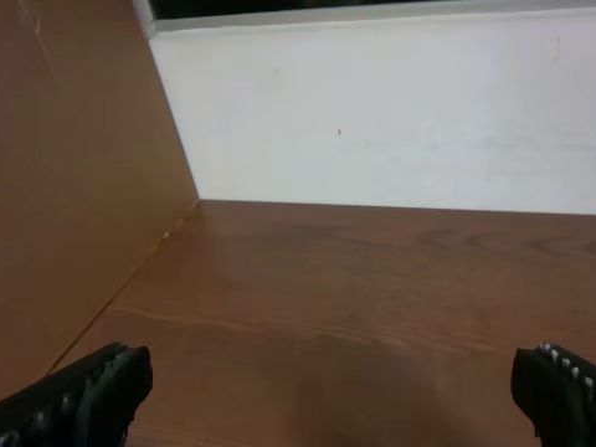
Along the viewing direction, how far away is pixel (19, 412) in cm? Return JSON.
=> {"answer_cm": 6.7}
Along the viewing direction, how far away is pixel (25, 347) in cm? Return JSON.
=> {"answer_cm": 58.6}
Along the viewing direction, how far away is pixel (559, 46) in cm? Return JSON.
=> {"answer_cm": 59.1}
